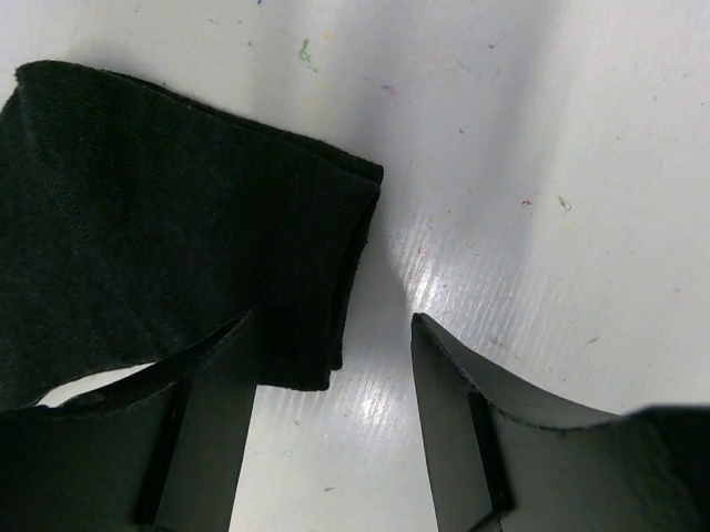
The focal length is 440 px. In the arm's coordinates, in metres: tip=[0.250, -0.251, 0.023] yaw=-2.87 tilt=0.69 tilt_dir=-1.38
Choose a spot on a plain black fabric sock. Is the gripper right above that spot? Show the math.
Plain black fabric sock: at (163, 215)
Going straight down, the gripper lands at: (335, 311)
Gap right in the image ≈ -0.059 m
Gap up in the image ≈ 0.035 m
Image right, in the arm's axes = (cos(yaw), sin(yaw)) = (cos(-2.87), sin(-2.87)) = (-0.963, -0.268)
Image up, in the arm's axes = (-sin(yaw), cos(yaw)) = (0.268, -0.963)
Move = gap right · image right + gap up · image up = -0.059 · (-0.963, -0.268) + 0.035 · (0.268, -0.963) = (0.066, -0.018) m
Target = tip + move = (0.250, -0.251) + (0.066, -0.018) = (0.316, -0.269) m
Length of the move = √(0.066² + (-0.018)²) = 0.068 m
Lined up (within 0.02 m)? 0.068 ≥ 0.02, so no
